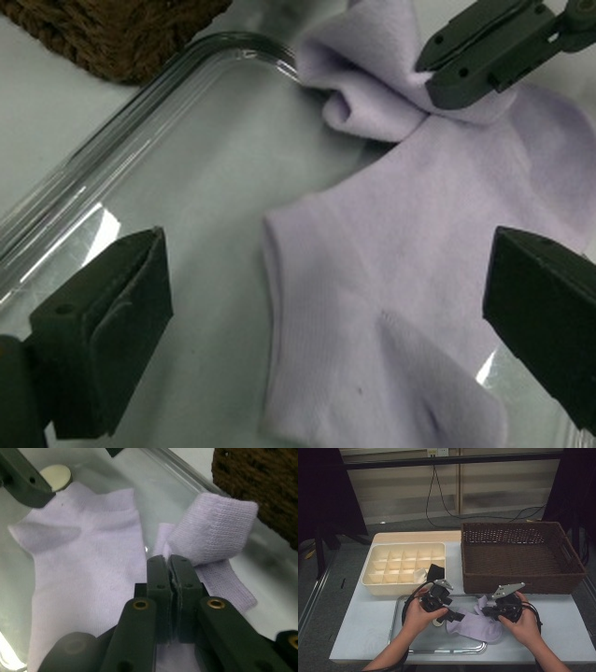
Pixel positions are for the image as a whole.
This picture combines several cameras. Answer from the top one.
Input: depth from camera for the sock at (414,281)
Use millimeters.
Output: 145 mm.
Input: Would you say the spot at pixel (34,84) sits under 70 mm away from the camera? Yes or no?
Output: No.
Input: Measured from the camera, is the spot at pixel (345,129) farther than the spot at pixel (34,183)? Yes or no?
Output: Yes.
